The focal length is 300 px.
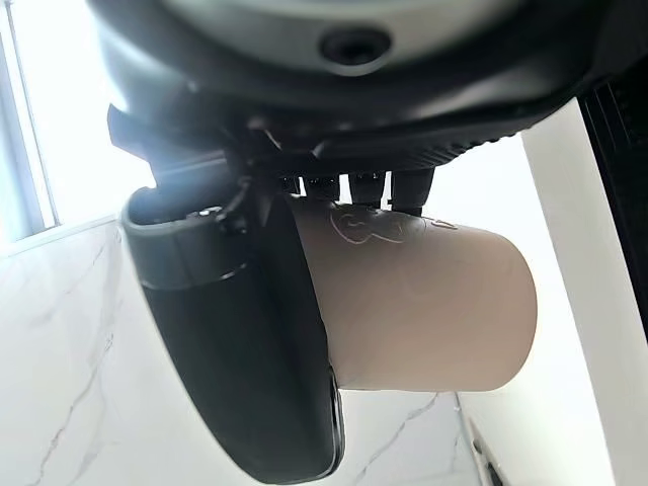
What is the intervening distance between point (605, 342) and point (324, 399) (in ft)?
0.728

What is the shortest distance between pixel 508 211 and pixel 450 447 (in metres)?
0.662

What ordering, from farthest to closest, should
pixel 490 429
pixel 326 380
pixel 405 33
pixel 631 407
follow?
pixel 490 429
pixel 631 407
pixel 326 380
pixel 405 33

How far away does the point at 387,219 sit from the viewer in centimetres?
10.4

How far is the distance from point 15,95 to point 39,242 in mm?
489

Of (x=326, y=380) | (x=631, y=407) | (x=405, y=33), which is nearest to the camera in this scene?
(x=405, y=33)

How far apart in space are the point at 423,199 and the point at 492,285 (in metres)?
0.041

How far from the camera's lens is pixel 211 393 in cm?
6.8

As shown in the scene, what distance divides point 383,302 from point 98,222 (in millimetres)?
897

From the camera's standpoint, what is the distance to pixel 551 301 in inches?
9.00

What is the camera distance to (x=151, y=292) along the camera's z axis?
0.189 ft

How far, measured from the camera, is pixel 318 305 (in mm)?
86

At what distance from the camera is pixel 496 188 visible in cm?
26.2

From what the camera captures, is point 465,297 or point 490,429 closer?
point 465,297

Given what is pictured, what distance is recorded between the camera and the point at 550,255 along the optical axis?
8.38 inches

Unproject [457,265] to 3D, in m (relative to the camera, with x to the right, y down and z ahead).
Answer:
(0.046, 0.004, 0.105)

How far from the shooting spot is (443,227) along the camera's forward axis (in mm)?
109

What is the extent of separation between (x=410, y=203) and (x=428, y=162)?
4.6cm

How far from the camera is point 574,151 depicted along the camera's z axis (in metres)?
0.196

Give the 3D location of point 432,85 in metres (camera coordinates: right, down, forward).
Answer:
(0.018, -0.027, 0.049)

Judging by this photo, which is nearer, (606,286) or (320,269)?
(320,269)

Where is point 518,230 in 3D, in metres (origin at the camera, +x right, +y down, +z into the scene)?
(0.157, -0.018, 0.243)

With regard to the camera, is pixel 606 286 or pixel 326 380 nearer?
pixel 326 380
